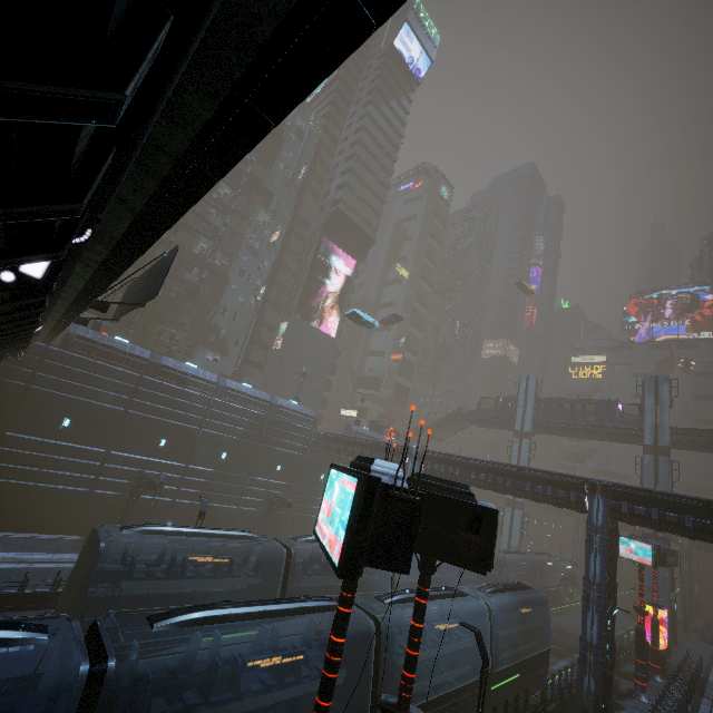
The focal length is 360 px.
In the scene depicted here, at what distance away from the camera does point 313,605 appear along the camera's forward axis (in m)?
11.1

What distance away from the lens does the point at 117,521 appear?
26766 mm

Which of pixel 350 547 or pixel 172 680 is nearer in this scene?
pixel 350 547

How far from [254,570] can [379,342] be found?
64251 mm

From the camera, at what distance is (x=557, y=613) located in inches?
1660

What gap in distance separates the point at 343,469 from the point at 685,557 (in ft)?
243

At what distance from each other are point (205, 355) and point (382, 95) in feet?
180

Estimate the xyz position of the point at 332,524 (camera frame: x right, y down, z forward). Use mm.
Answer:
(-433, 3033, 6449)

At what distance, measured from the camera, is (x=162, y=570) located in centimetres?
1498

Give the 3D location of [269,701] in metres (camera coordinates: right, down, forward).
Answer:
(-2.21, 8.71, 9.01)

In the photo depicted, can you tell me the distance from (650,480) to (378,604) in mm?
34172

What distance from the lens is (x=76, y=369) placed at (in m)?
25.5

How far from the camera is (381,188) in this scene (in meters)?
61.9

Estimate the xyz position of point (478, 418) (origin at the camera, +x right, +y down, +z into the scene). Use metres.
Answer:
(18.82, 9.54, 55.00)

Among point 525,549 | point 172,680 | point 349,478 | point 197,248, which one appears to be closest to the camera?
point 349,478

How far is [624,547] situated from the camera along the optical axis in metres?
26.0

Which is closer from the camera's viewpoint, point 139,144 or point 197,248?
point 139,144

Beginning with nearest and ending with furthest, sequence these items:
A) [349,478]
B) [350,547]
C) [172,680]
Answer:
[350,547] → [349,478] → [172,680]

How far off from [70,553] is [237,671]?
67.4ft

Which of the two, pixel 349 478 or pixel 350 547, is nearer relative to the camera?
pixel 350 547

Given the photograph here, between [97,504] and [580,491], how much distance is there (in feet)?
109

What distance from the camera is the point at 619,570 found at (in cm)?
7938

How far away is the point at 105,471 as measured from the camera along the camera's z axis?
26453 millimetres
